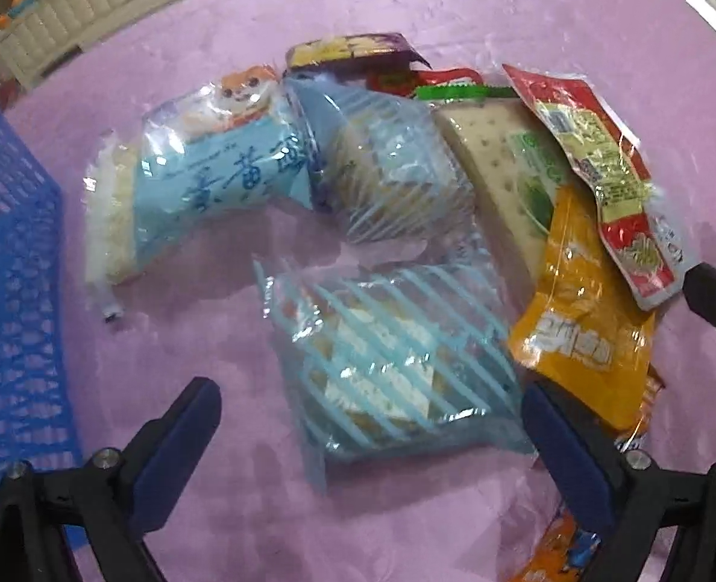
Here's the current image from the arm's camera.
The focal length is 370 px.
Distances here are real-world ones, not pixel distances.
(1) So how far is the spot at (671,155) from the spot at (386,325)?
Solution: 21.1 cm.
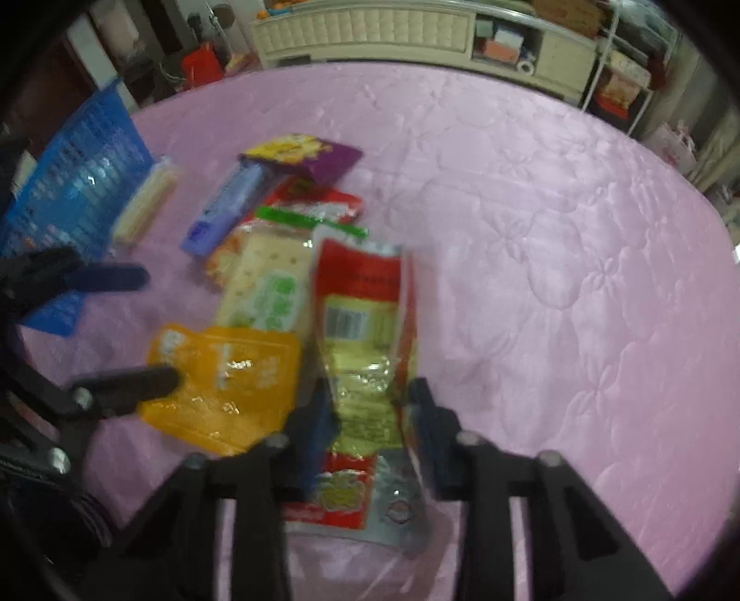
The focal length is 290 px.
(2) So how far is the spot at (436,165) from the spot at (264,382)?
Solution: 16.9 cm.
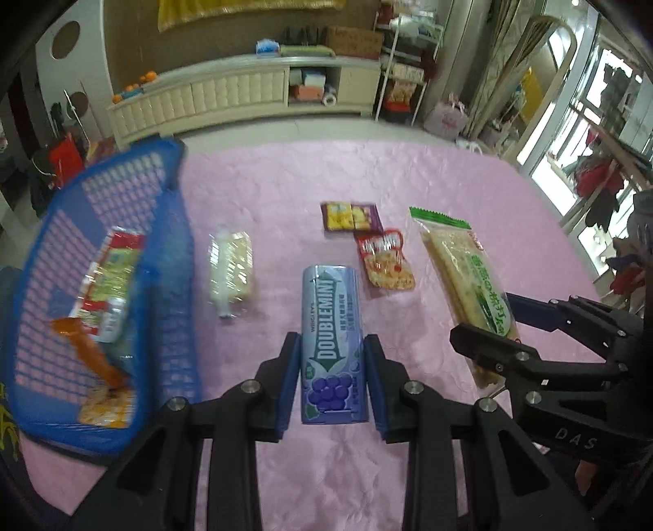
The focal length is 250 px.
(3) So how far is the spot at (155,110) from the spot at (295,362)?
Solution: 164.7 cm.
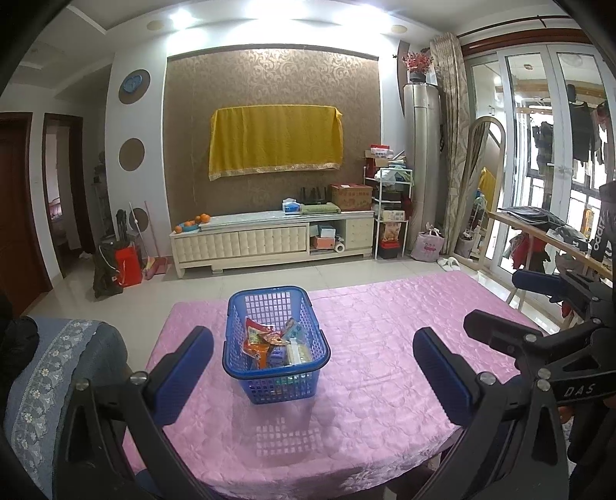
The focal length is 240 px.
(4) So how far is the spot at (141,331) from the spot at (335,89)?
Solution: 249.0 cm.
